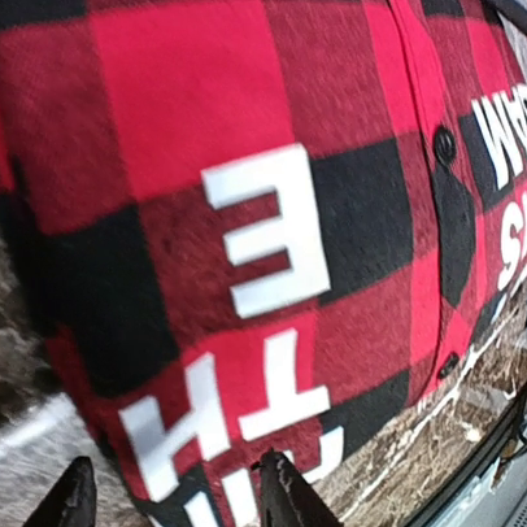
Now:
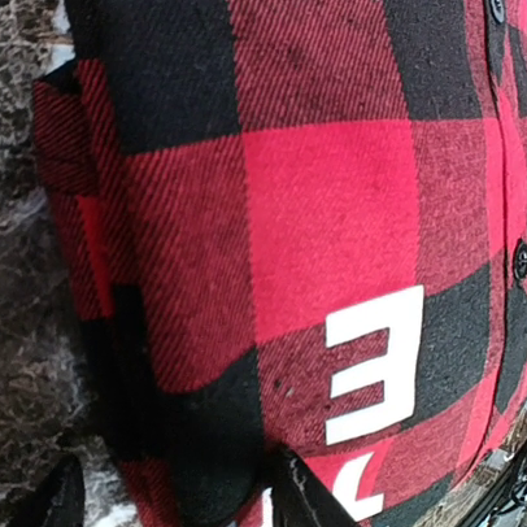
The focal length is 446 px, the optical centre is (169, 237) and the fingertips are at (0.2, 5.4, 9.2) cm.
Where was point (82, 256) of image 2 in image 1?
out of view
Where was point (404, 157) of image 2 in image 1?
[256, 27]
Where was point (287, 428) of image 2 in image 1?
[190, 295]
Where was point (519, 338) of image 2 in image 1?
[457, 223]
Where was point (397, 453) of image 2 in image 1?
[328, 336]
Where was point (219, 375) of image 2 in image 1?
[97, 222]
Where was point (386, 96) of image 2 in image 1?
out of view
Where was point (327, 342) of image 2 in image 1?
[209, 199]
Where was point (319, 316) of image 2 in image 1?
[195, 173]
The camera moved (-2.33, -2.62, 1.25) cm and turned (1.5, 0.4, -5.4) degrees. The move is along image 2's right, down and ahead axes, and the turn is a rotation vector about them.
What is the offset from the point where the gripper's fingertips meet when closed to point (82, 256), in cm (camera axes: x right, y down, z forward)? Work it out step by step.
Match in image 1: out of view, so can't triangulate
Depth ≈ 7.7 cm
Right of the camera = (x - centre x) × depth / focal length = (82 - 169) × 7.7 / 446 = -1.5 cm
Down from the camera = (y - centre y) × depth / focal length = (256 - 237) × 7.7 / 446 = 0.3 cm
Offset = (right, down, depth) - fingertips = (-1.5, 0.3, 7.7) - (0.2, 5.4, 9.2) = (-1.7, -5.1, -1.5) cm
Is that point where the fingertips would close? no
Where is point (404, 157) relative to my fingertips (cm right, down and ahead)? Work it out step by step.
Match in image 1: (256, 27)
Lens distortion: too large to triangulate
Depth ≈ 7.8 cm
Right of the camera ≈ 4.6 cm
Down from the camera ≈ -1.6 cm
Offset = (right, down, depth) - fingertips = (4.6, -1.6, 7.8) - (0.2, 5.4, 9.2) = (4.4, -7.0, -1.4) cm
Is that point where the fingertips would close? no
